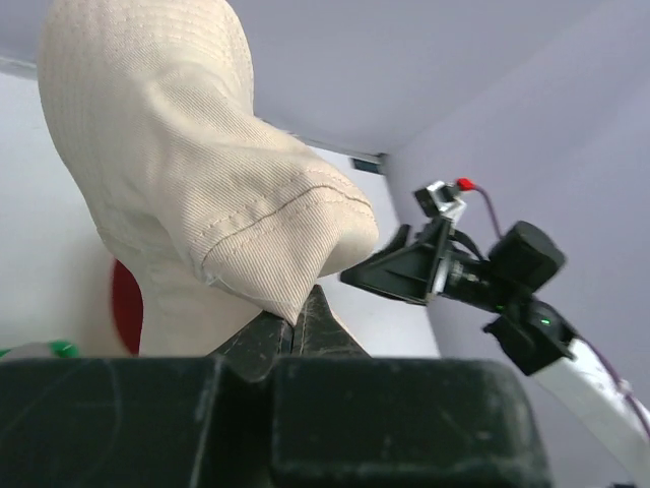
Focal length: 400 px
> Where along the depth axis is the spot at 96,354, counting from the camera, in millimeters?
500mm
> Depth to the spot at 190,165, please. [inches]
5.0in
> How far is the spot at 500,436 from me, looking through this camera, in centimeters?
3.0cm
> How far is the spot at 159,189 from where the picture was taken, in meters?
0.131m
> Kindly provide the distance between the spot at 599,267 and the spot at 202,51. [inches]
32.6in
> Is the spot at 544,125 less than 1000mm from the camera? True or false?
true
